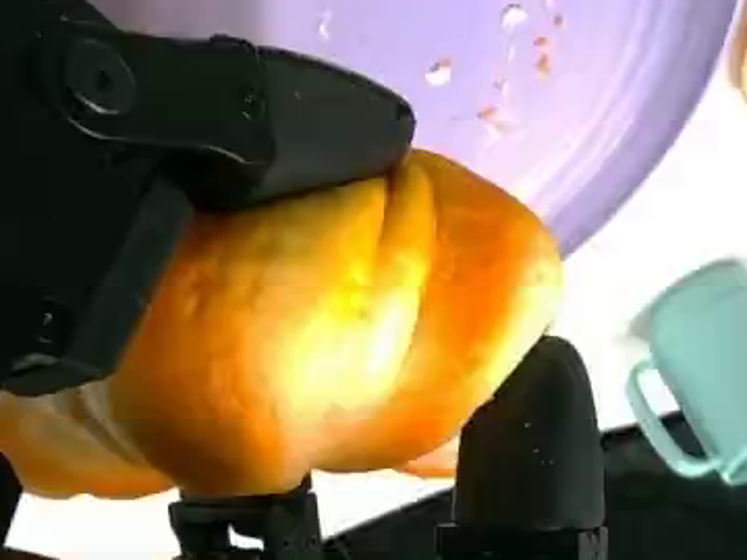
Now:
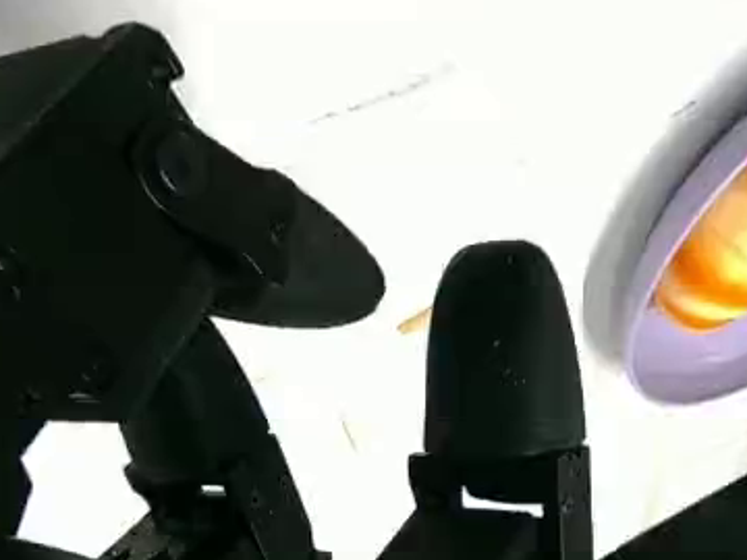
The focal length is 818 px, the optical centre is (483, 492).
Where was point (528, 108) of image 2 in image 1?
out of view
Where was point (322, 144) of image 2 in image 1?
out of view
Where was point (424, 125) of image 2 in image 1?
out of view
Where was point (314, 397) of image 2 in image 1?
out of view
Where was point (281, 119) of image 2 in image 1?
out of view
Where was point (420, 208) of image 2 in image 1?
out of view
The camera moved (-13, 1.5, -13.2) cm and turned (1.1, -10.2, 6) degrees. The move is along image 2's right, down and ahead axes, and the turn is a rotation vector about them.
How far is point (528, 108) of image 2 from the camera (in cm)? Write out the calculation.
Match in image 1: out of view, so can't triangulate
Estimated depth ≈ 24.4 cm
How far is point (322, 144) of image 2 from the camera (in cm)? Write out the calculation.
Match in image 1: out of view, so can't triangulate
Estimated depth ≈ 22.1 cm
